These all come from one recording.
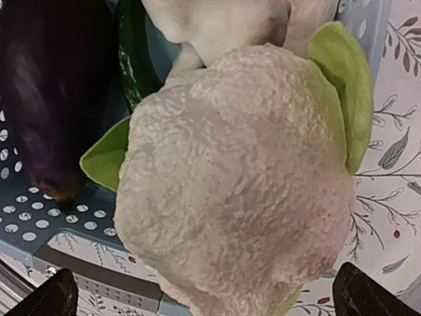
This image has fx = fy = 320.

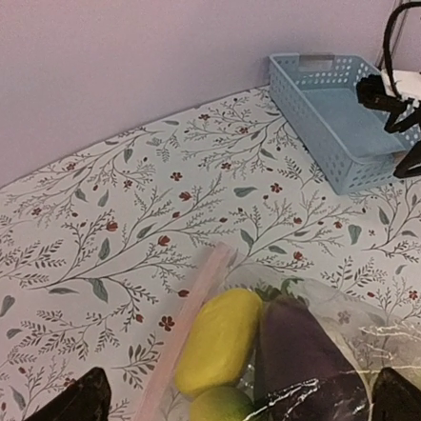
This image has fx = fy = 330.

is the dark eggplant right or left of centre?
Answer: Right
